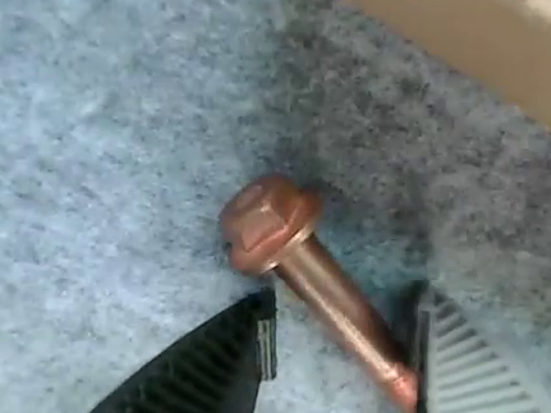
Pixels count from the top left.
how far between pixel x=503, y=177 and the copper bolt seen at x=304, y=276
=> 1.6 inches
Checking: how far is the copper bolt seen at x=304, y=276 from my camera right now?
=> 4.2 inches
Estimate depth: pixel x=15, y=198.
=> 4.2 inches
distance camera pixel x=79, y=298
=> 4.5 inches
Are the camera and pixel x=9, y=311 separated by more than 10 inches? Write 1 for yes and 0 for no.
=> 0
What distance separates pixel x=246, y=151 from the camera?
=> 4.2 inches
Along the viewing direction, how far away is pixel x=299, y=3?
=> 3.9 inches
